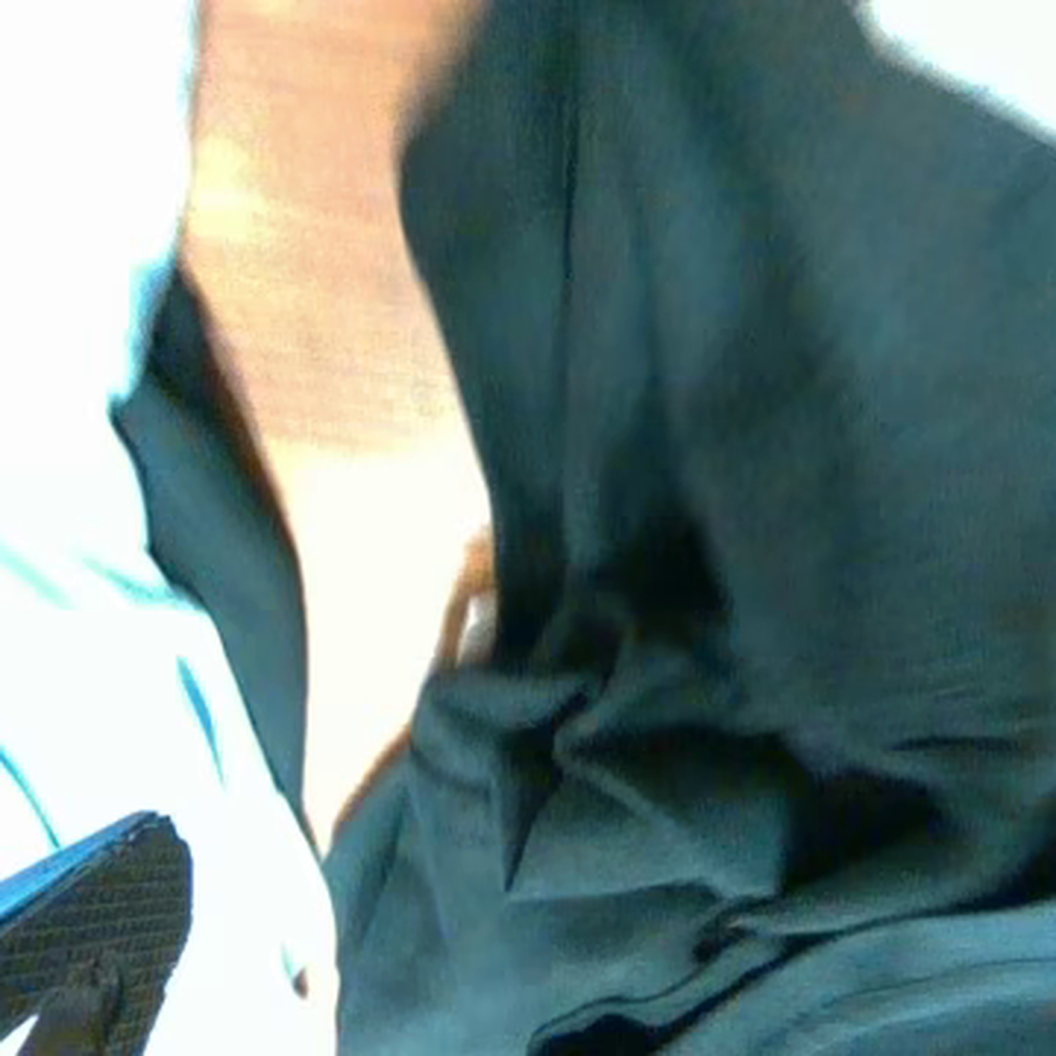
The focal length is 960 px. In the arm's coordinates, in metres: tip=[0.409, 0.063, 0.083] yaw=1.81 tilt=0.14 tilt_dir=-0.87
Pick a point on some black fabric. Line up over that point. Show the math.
Black fabric: pixel (224, 555)
Spot straight below the gripper: (705, 475)
Offset right in the picture: about -0.092 m
Offset up in the picture: about -0.020 m
Picture right, in the arm's axes = (cos(yaw), sin(yaw)) = (cos(1.81), sin(1.81)) = (-0.237, 0.972)
Picture up, in the arm's axes = (-sin(yaw), cos(yaw)) = (-0.972, -0.237)
Move = offset right * picture right + offset up * picture up = -0.092 * (-0.237, 0.972) + (-0.020) * (-0.972, -0.237) = (0.041, -0.085) m
Target = tip + move = (0.409, 0.063) + (0.041, -0.085) = (0.450, -0.022) m
Length of the move = sqrt(0.041^2 + (-0.085)^2) = 0.094 m
Lined up to begin with (within 0.02 m)? 0.094 >= 0.02, so no
